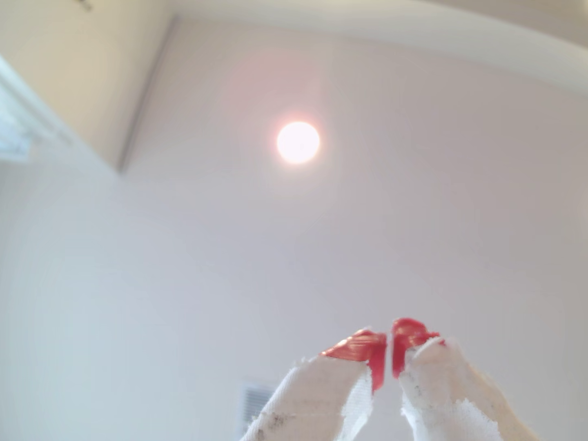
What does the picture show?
A pale ceiling with a bright round light, seen above two white gripper fingers with red tips.
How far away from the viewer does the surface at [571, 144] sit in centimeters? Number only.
112.4
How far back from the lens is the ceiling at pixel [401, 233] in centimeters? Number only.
108.6
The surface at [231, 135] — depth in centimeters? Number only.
115.3
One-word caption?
Ceiling
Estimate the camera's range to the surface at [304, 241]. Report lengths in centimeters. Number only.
109.1
